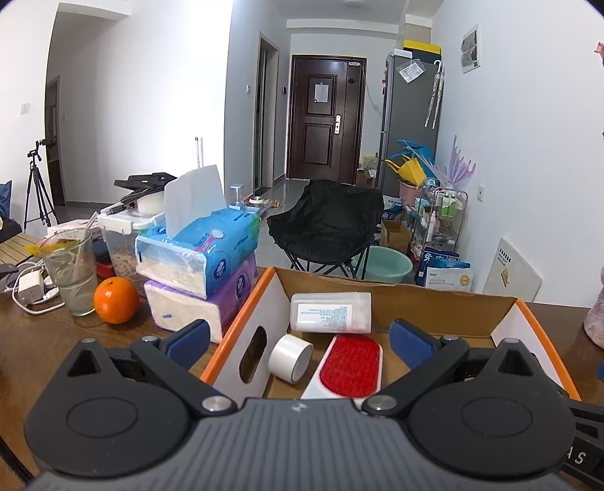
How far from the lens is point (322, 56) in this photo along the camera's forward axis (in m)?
3.60

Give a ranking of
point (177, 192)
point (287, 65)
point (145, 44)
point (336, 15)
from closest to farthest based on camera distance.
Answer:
point (177, 192)
point (145, 44)
point (336, 15)
point (287, 65)

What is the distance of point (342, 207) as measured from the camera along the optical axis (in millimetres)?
1539

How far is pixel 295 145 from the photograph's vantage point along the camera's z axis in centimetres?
432.2

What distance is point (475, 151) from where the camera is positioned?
1.52 m

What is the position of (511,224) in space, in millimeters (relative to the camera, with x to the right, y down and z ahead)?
(1000, -130, 1063)

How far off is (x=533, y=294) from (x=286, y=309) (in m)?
1.04

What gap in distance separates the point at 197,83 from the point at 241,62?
0.52 metres

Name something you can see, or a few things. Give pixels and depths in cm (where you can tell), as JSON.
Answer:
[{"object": "dark wooden table", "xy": [49, 340]}, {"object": "glass", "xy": [71, 275]}, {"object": "white plastic bottle", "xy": [330, 312], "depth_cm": 27.4}, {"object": "red-faced lint brush", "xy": [348, 368], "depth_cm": 21.5}, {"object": "orange-rimmed cardboard box", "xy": [241, 321], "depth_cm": 23.7}]

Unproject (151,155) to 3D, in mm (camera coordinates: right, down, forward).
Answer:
(-1547, -997, 2503)

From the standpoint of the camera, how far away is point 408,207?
2.23 metres

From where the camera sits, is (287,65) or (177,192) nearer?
(177,192)

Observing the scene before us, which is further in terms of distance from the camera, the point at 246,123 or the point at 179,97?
the point at 246,123

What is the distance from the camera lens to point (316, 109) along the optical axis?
13.161 feet

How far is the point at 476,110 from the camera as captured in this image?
1.44 m

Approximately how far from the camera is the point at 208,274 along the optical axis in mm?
263

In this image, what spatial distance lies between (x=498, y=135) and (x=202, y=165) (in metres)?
2.40

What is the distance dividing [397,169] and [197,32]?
2.31m
